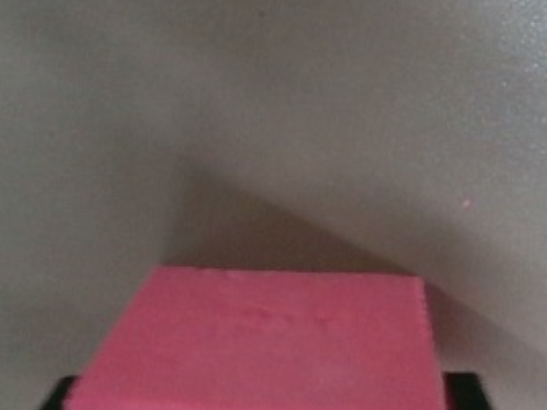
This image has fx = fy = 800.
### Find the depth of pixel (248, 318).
15.5 centimeters.

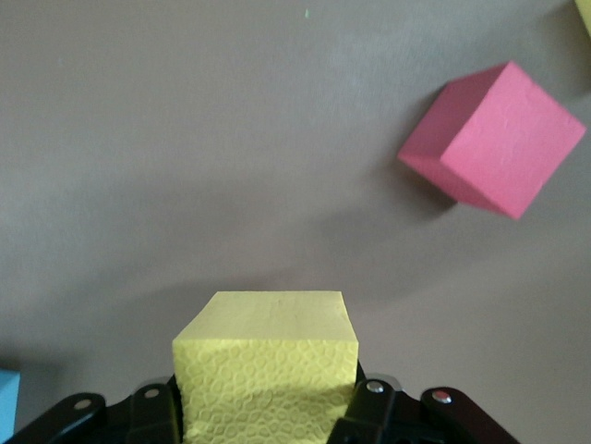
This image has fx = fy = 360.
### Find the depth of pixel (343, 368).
11.5 centimeters.

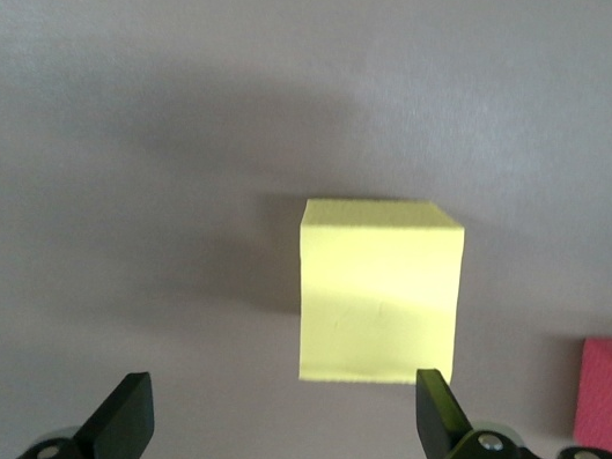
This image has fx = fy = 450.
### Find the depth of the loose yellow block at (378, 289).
16.3 centimeters.

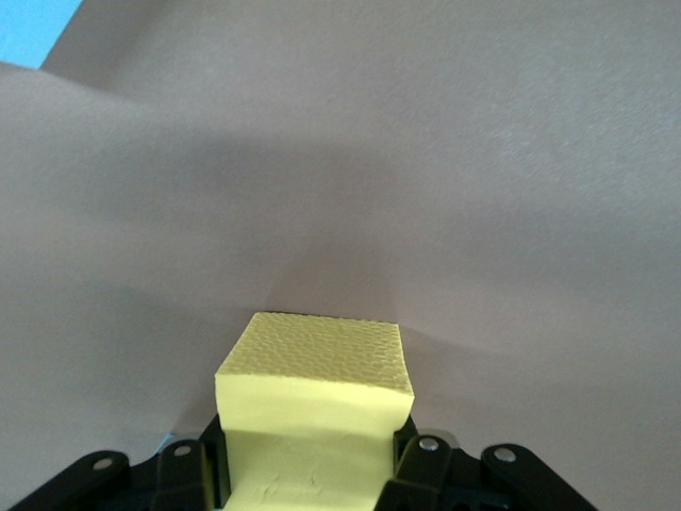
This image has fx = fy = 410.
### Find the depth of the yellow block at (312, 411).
11.5 centimeters.

